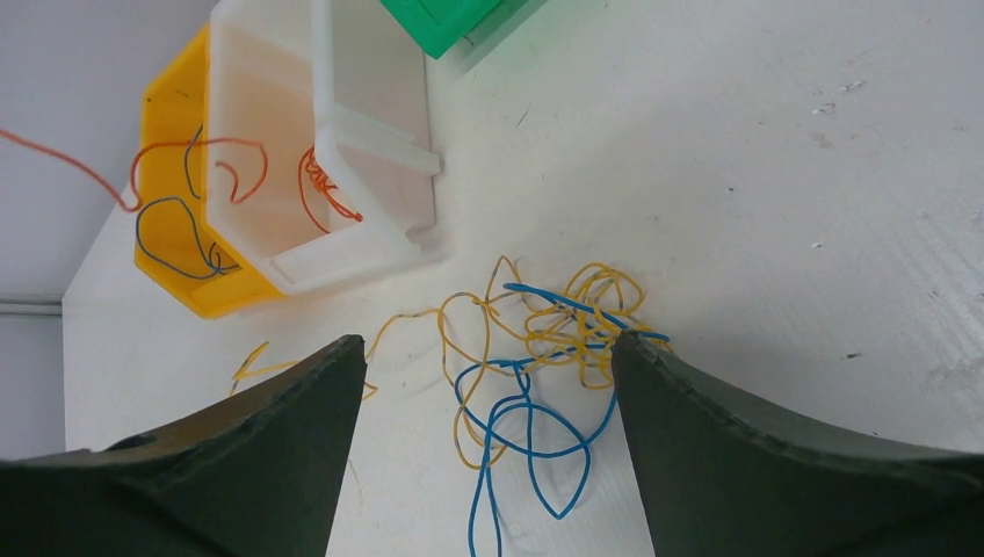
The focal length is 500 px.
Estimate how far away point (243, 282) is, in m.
0.336
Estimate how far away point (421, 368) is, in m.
0.281
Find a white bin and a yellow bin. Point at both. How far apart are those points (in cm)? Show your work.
White bin: pixel (316, 64), depth ≈ 23.5 cm
Yellow bin: pixel (186, 258), depth ≈ 37.8 cm
Gap in the image plane ≈ 17.1 cm
Depth gap = 37.8 - 23.5 = 14.3 cm
Straight-line distance = sqrt(gap in the image plane^2 + depth gap^2) = sqrt(17.1^2 + 14.3^2) = 22.3 cm
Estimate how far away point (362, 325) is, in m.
0.317
